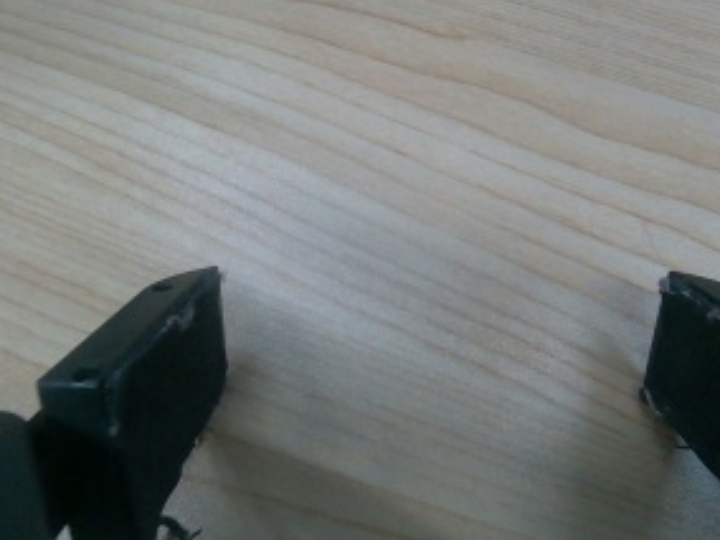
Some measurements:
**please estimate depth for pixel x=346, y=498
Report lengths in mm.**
~93 mm

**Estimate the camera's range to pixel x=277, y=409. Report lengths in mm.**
~100 mm

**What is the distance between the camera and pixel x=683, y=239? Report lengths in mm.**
~115 mm

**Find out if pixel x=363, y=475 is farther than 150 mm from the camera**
no

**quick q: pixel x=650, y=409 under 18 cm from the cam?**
yes

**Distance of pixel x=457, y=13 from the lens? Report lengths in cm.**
~15.1 cm

